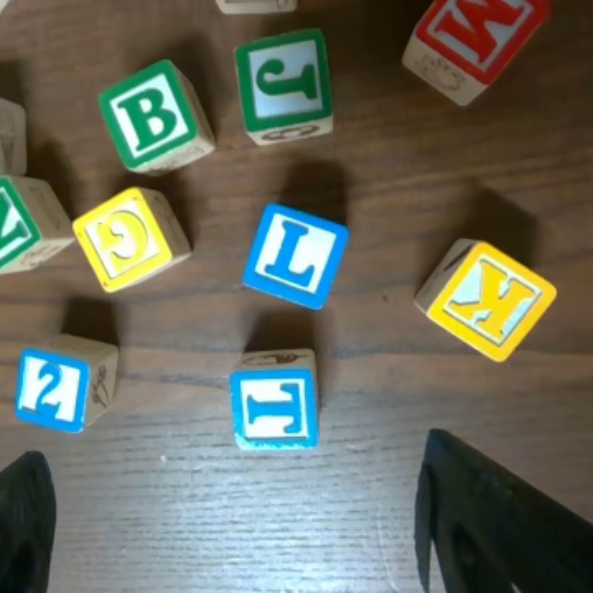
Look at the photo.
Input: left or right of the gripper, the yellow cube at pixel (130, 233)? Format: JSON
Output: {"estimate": "left"}
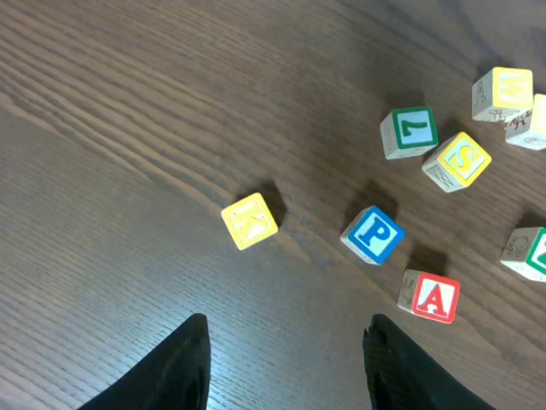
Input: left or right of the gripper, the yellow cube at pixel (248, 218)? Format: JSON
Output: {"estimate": "left"}
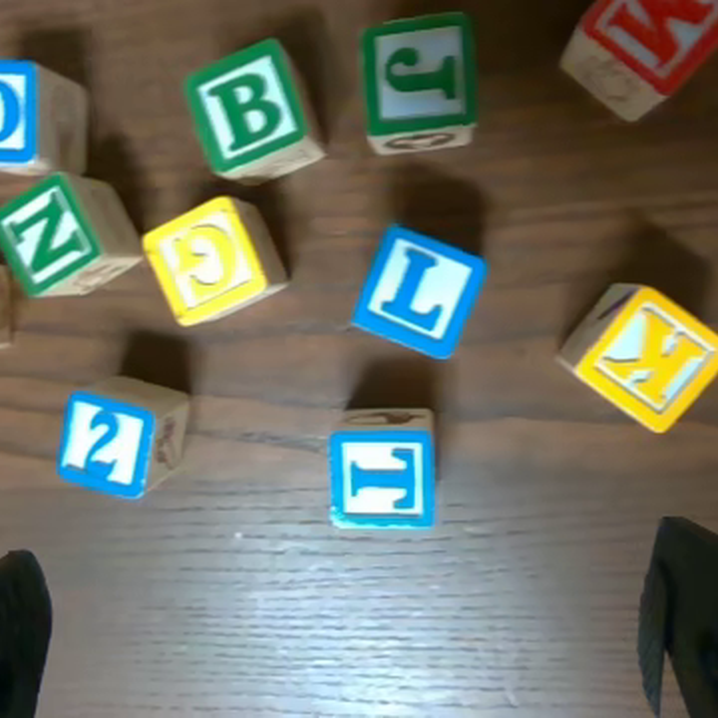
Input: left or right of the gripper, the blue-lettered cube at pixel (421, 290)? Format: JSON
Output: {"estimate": "right"}
